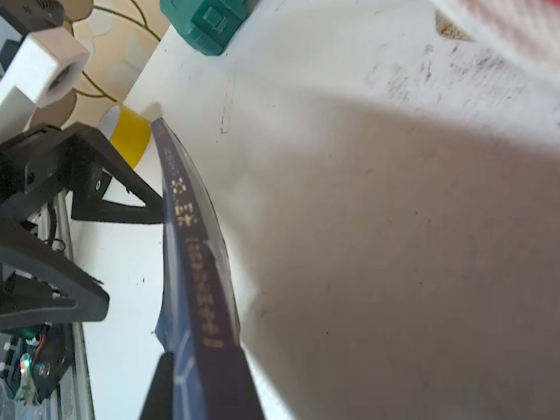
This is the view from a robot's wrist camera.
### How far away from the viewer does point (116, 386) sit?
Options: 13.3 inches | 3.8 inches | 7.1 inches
13.3 inches

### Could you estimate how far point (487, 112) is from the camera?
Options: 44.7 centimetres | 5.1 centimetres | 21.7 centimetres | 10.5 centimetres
21.7 centimetres

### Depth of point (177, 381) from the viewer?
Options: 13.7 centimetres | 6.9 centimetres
6.9 centimetres

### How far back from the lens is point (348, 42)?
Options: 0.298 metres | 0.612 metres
0.298 metres

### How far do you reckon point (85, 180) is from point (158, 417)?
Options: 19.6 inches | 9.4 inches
9.4 inches

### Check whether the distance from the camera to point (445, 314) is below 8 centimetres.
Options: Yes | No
No

